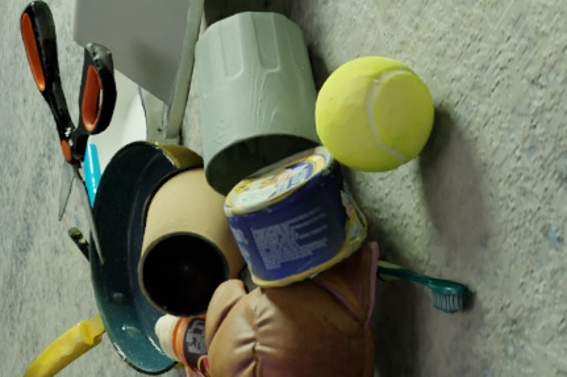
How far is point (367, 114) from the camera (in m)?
0.641
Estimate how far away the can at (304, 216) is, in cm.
71.5
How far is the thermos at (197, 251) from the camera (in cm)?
85.3
